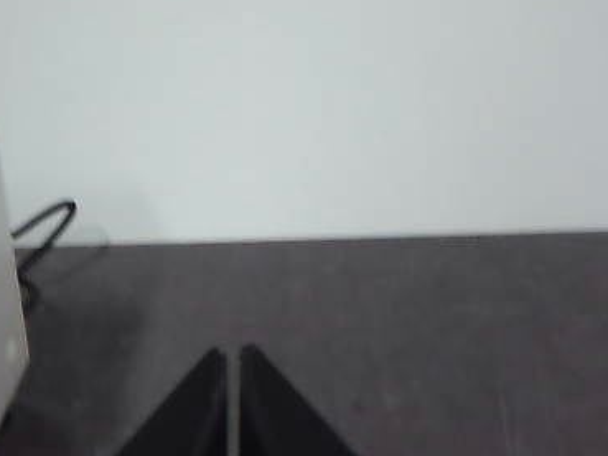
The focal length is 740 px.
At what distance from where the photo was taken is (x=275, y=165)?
73.9 centimetres

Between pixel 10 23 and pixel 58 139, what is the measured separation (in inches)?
4.60

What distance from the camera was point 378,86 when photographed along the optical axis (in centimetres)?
71.6

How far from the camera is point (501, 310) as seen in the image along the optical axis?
642 mm

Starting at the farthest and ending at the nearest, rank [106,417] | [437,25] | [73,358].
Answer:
[437,25] → [73,358] → [106,417]

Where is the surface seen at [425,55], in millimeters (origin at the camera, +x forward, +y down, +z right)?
(707, -163, 114)

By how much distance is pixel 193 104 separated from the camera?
707 mm

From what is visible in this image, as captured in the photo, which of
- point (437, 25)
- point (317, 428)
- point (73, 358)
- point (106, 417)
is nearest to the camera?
point (317, 428)

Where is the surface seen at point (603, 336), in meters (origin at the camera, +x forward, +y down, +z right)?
(0.605, 0.083, 0.229)

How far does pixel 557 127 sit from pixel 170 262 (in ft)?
1.306

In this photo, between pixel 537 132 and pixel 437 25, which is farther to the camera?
pixel 537 132

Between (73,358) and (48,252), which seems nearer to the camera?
(73,358)

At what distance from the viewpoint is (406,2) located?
686 millimetres

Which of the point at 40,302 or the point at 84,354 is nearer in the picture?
the point at 84,354

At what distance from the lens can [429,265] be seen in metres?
0.721

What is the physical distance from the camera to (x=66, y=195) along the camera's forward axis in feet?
2.401

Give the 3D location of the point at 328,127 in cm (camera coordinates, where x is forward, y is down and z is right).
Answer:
(72.7, -9.8, 2.4)

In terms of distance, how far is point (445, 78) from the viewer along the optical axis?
0.718 metres

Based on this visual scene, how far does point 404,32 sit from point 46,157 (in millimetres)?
366

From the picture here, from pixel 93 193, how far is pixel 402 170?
31.2 centimetres

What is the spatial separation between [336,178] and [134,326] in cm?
26.1

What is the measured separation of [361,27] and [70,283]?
0.361 metres

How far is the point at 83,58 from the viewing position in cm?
68.0
